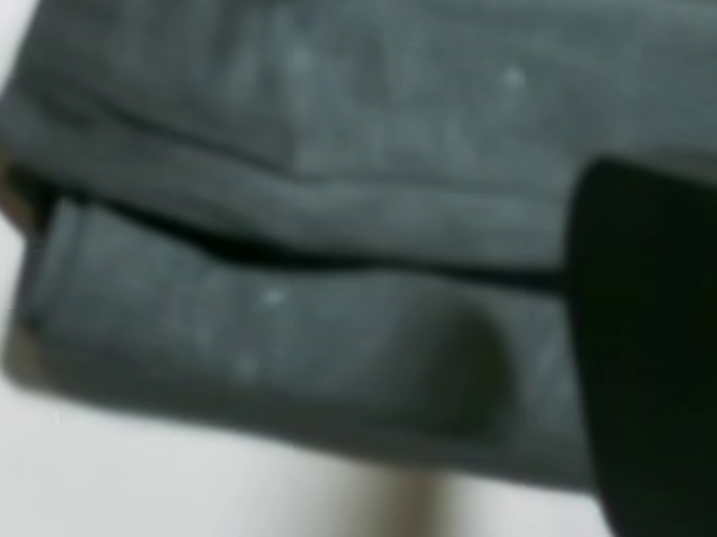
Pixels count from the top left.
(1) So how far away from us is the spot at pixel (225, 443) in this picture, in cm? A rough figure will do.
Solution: 13cm
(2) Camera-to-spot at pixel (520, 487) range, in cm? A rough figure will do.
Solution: 14cm
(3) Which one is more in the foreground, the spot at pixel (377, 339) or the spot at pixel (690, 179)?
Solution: The spot at pixel (690, 179)
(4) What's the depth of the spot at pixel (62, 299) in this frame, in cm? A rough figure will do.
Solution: 12cm
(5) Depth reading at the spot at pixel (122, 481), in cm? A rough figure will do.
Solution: 13cm
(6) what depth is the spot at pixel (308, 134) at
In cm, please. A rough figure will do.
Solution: 13cm
